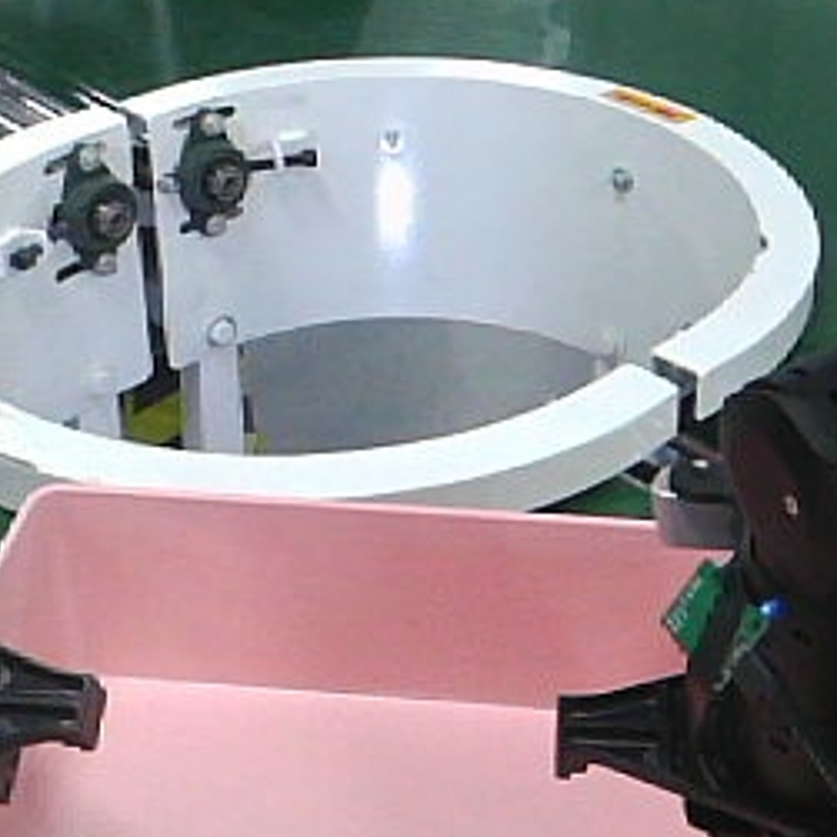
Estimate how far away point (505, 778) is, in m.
0.702
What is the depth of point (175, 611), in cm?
73.7
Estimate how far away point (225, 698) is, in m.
0.743
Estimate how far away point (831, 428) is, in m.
0.417
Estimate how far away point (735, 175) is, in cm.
117.6
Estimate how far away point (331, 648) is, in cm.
73.5
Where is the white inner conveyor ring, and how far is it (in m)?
(285, 285), 1.402 m
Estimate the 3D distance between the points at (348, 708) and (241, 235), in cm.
67.5
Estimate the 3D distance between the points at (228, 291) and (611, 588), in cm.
72.9
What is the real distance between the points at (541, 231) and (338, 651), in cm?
67.5
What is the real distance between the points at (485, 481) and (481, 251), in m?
0.574
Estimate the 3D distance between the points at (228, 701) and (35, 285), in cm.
54.8
